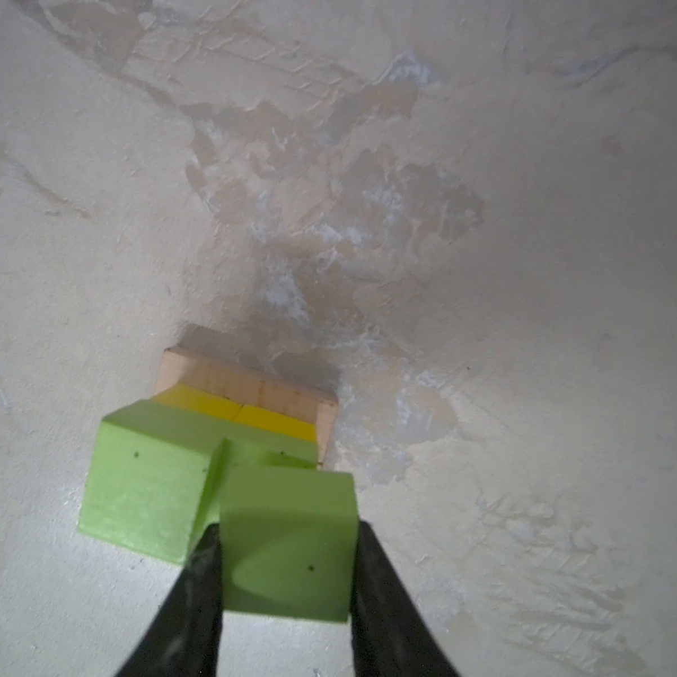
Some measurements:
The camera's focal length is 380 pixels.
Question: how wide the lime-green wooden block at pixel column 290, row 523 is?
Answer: Probably around 3.0 centimetres.

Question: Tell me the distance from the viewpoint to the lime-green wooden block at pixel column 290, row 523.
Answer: I'd estimate 8.5 centimetres.

